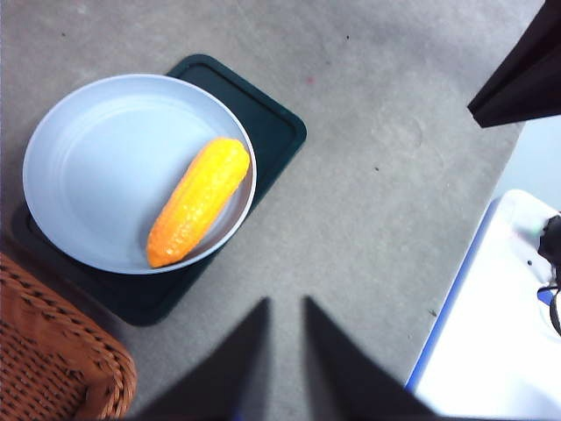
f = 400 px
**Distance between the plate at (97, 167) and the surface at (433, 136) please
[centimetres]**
37.2 centimetres

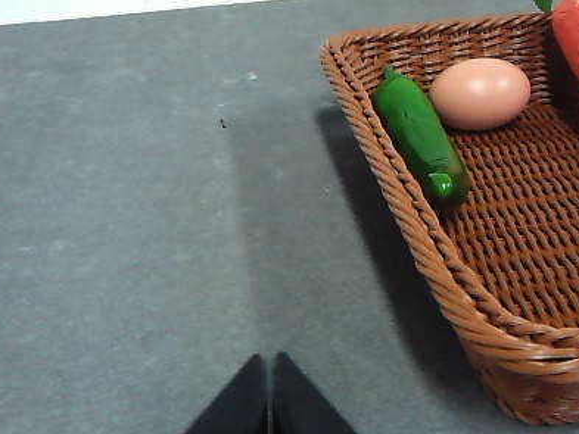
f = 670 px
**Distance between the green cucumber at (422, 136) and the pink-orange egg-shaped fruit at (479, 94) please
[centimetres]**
6.2 centimetres

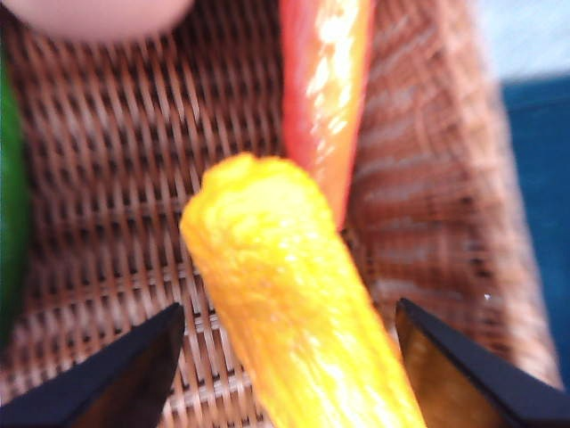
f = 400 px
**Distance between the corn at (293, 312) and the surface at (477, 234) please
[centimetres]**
6.2 centimetres

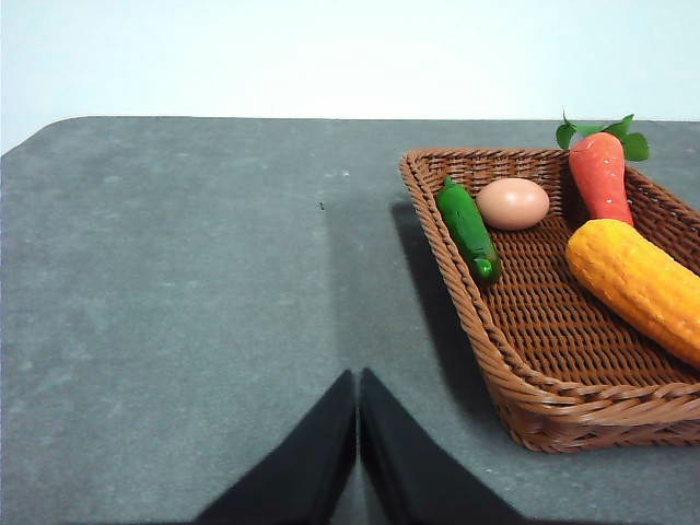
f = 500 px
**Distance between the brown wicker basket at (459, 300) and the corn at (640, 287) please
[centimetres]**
12.7 centimetres

